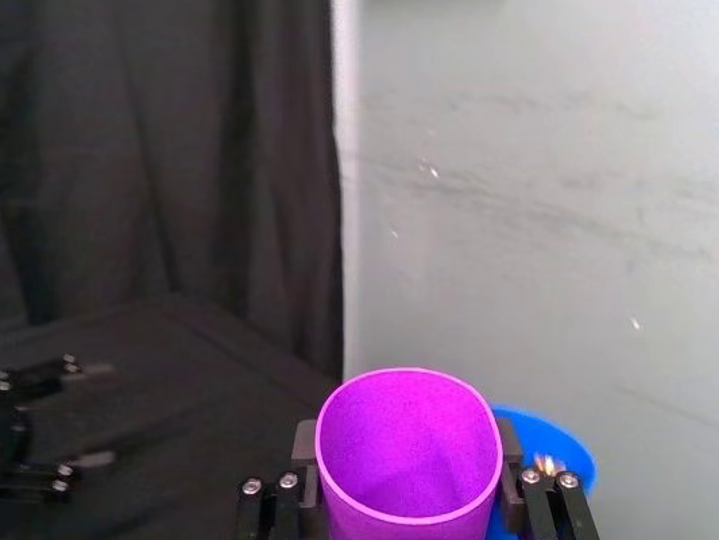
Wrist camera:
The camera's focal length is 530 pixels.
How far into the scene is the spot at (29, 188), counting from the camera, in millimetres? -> 703
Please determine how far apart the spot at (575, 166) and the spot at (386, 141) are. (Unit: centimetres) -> 32.9
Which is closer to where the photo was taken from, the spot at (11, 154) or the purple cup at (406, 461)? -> purple cup at (406, 461)
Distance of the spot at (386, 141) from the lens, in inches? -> 34.0
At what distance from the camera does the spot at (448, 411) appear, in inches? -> 6.4
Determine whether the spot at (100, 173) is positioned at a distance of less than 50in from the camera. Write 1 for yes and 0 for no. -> 1
